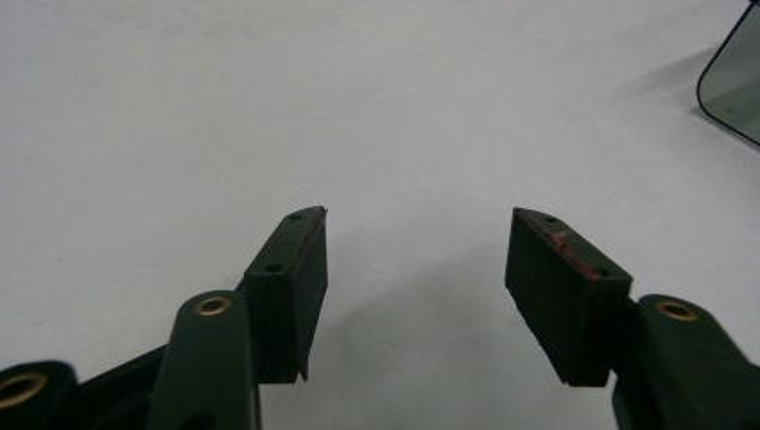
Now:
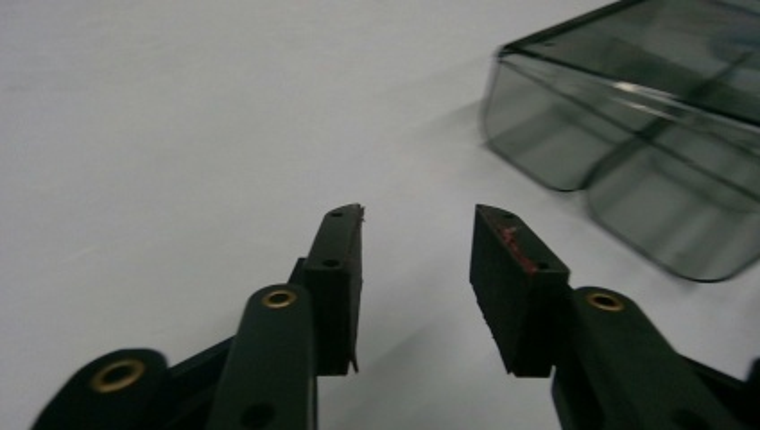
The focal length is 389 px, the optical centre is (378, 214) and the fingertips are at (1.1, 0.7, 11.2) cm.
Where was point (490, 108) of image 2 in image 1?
[711, 66]
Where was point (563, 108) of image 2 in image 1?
out of view
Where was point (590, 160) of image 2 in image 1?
out of view
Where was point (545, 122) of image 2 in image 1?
out of view
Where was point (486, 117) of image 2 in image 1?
[703, 77]
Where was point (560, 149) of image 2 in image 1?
out of view
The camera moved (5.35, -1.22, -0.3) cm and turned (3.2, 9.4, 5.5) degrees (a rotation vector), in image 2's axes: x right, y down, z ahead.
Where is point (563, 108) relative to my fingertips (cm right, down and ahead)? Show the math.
In image 1: out of view, so can't triangulate
Depth by eye ≈ 16.1 cm
Right of the camera = (x − centre x) × depth / focal length = (563 − 378) × 16.1 / 389 = 7.7 cm
Down from the camera = (y − centre y) × depth / focal length = (108 − 214) × 16.1 / 389 = -4.4 cm
Offset = (right, down, depth) − fingertips = (7.7, -4.4, 16.1) − (1.1, 0.7, 11.2) = (6.6, -5.1, 4.9) cm
Between the fingers? no
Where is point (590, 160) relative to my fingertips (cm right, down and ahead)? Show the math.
In image 1: out of view, so can't triangulate
Depth by eye ≈ 16.3 cm
Right of the camera = (x − centre x) × depth / focal length = (590 − 378) × 16.3 / 389 = 8.9 cm
Down from the camera = (y − centre y) × depth / focal length = (160 − 214) × 16.3 / 389 = -2.3 cm
Offset = (right, down, depth) − fingertips = (8.9, -2.3, 16.3) − (1.1, 0.7, 11.2) = (7.8, -3.0, 5.1) cm
Between the fingers? no
